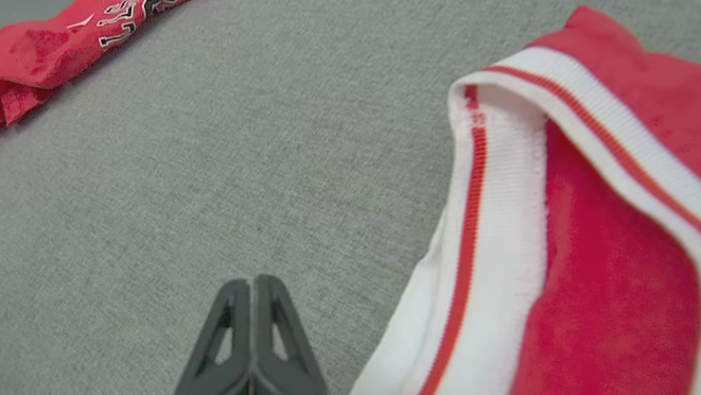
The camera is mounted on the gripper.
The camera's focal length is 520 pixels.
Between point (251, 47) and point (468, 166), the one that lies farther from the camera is point (251, 47).
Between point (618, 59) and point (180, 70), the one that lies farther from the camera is point (180, 70).
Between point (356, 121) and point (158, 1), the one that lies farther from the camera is point (158, 1).
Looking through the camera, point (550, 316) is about 4.7 inches away.
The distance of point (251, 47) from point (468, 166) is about 6.2 inches.
